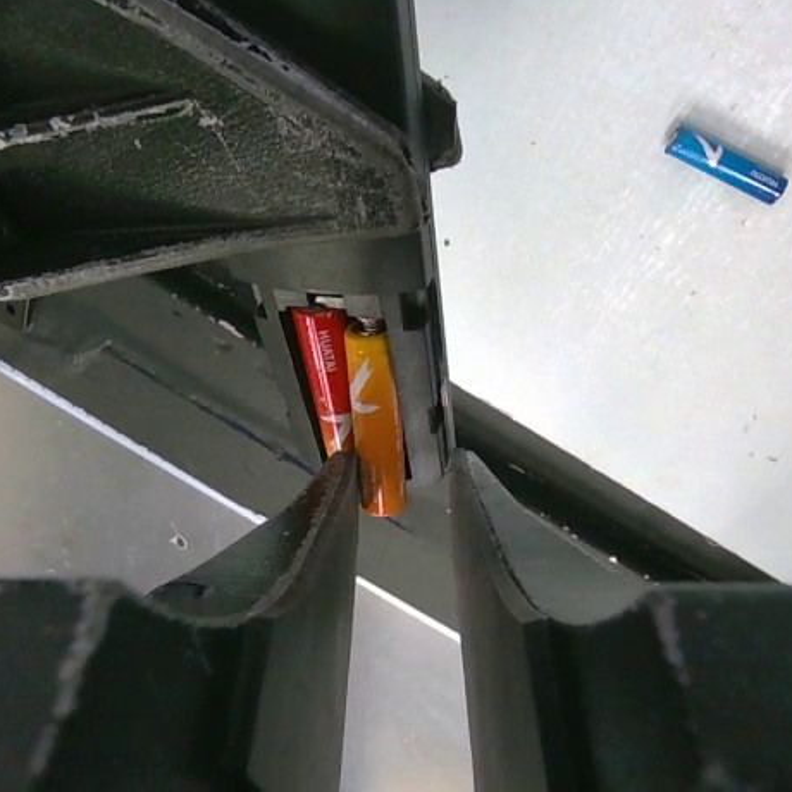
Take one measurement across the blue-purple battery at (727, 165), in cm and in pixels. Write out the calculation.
Physical span: about 4.4 cm
Edges: (669, 136), (782, 192)
Span in the image = sqrt((782 - 669)^2 + (192 - 136)^2) = 126 px
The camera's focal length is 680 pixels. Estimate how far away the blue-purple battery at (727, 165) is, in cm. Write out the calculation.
Depth = focal length * physical span / span in the image = 680 * 4.4 / 126 = 23.7 cm
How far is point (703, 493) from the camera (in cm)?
32.6
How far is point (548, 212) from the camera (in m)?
0.27
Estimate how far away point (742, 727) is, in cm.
3.0
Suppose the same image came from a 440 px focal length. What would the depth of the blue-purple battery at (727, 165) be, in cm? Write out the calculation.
Depth = focal length * physical span / span in the image = 440 * 4.4 / 126 = 15.4 cm
